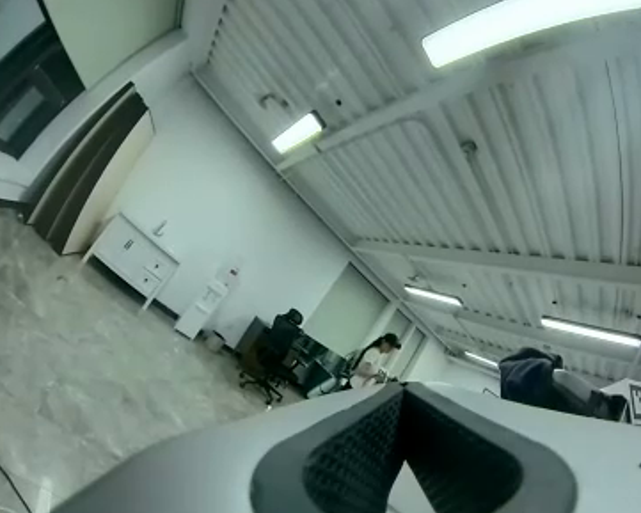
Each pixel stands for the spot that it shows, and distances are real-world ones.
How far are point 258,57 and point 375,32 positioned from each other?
170.3 cm

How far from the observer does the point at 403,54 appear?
5.305 ft

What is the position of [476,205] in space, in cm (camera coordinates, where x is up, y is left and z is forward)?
(52.3, -152.0, 233.2)

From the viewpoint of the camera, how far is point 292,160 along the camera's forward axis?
12.477ft

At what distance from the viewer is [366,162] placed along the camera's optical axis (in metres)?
3.04

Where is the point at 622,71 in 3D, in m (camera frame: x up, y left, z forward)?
(1.017, -1.493, 0.660)

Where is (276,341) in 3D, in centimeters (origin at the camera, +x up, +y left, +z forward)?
(-122.2, 66.7, 393.3)

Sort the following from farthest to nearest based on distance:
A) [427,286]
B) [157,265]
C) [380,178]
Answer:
1. [427,286]
2. [157,265]
3. [380,178]

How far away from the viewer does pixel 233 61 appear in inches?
122.69

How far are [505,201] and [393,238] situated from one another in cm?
229.2

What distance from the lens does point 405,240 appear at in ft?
13.09

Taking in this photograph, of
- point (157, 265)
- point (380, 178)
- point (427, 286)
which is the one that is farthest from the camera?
point (427, 286)

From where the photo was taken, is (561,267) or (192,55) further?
(192,55)

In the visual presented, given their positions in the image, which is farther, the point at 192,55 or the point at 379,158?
the point at 192,55

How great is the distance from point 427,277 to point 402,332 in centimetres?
194.0

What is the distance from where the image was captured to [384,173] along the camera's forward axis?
2985mm

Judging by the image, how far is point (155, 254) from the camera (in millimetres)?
3478

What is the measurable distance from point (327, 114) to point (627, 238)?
10.417 ft

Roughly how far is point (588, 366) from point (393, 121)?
533.7 cm

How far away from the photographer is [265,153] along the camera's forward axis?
429.3cm

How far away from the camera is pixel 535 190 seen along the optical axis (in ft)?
5.57

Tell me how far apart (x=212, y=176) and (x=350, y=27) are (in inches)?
122.10

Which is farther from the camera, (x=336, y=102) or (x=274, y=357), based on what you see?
(x=274, y=357)
